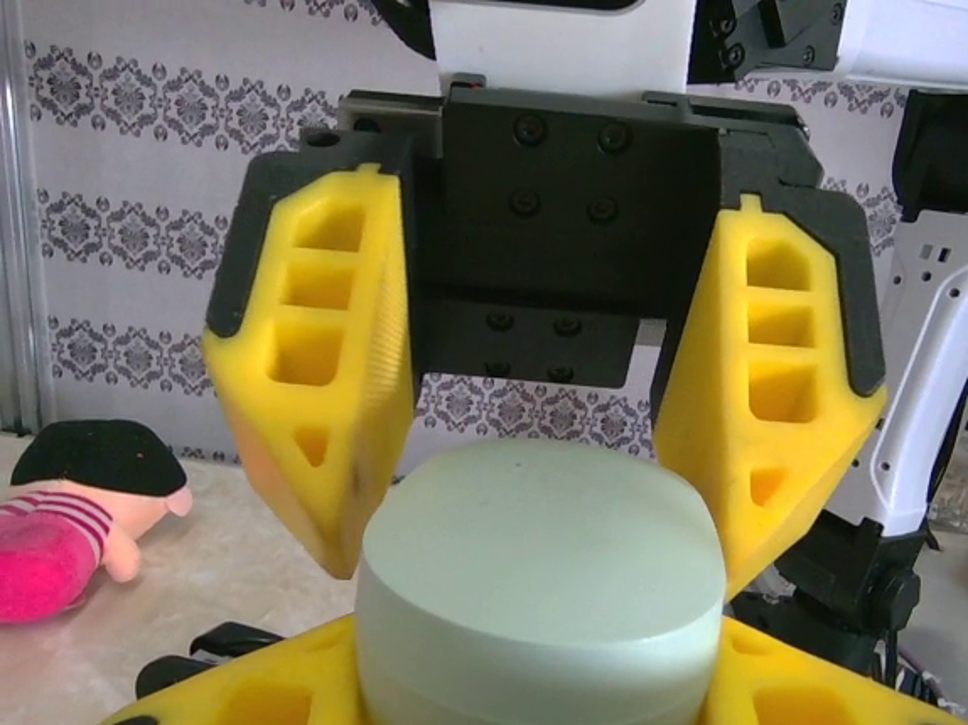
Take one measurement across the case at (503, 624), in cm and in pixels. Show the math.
Real size ≈ 3.8 cm
Edge pixels: (356, 624), (720, 624)
Size in the image = 720 - 356 = 364 px
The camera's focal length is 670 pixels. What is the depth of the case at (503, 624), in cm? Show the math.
Depth = focal length · real size / size in the image = 670 · 3.8 / 364 = 7.0 cm
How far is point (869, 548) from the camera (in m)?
0.413
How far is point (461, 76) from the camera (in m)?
0.137
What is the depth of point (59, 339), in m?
0.721
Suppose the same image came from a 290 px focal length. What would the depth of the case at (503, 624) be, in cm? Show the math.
Depth = focal length · real size / size in the image = 290 · 3.8 / 364 = 3.0 cm
